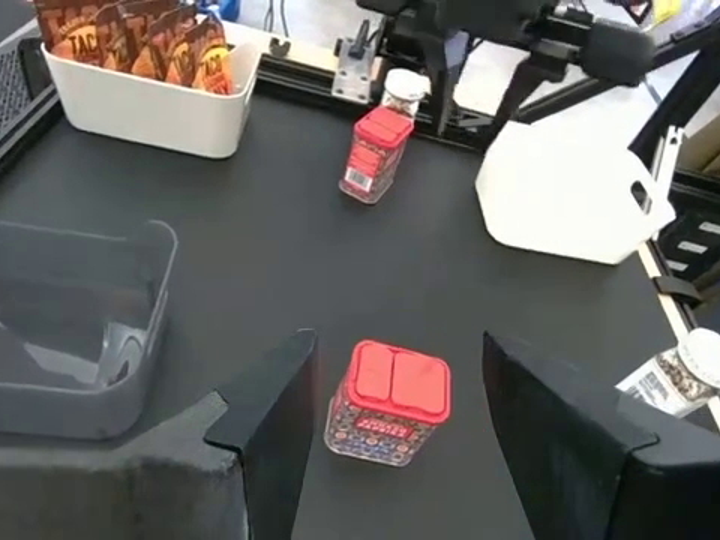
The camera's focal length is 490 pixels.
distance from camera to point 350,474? 34.3 cm
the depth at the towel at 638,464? Not visible
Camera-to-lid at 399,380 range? 30.7 cm
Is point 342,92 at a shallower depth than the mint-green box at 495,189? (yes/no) Not visible
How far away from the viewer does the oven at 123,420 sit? Not found
